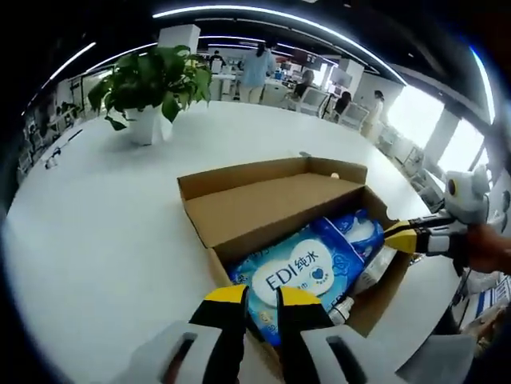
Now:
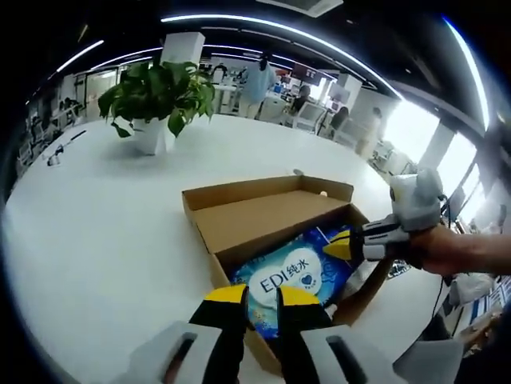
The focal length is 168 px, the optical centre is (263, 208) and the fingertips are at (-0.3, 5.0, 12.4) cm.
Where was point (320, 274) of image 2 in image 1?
[331, 267]
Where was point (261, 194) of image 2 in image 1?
[265, 178]
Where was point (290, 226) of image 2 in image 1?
[300, 211]
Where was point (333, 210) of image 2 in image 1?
[346, 194]
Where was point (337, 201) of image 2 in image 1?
[350, 183]
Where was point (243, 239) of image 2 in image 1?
[243, 230]
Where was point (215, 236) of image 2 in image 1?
[213, 228]
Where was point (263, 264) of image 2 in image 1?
[267, 258]
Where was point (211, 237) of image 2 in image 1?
[207, 229]
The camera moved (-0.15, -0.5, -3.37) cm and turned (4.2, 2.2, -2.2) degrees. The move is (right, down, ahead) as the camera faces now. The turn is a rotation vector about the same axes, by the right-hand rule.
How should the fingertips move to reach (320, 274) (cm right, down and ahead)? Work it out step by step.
In image 1: (331, 267)
Lens distortion: small
Without the rotation = (331, 267) rotated by (-4.2, -2.2, 2.2) degrees = (323, 283)
Disparity in y = 283 - 274 = 9 px, too small to triangulate
Depth by eye ≈ 22.2 cm
Right of the camera ≈ 8.3 cm
Down from the camera ≈ 9.6 cm
Offset = (right, down, depth) - fingertips = (8.3, 9.6, 22.2) - (-0.3, 5.0, 12.4) = (8.6, 4.6, 9.8) cm
Is that point where the fingertips would close? no
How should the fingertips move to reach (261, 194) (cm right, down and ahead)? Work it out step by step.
In image 1: (265, 178)
Lens distortion: small
Without the rotation = (265, 178) rotated by (-4.2, -2.2, 2.2) degrees = (259, 191)
Disparity in y = 191 - 194 = -3 px, too small to triangulate
Depth by eye ≈ 37.0 cm
Right of the camera = (x - centre x) * depth / focal length = (261 - 263) * 37.0 / 168 = -0.4 cm
Down from the camera = (y - centre y) * depth / focal length = (194 - 208) * 37.0 / 168 = -3.1 cm
Offset = (right, down, depth) - fingertips = (-0.4, -3.1, 37.0) - (-0.3, 5.0, 12.4) = (-0.1, -8.1, 24.6) cm
Is that point where the fingertips would close? no
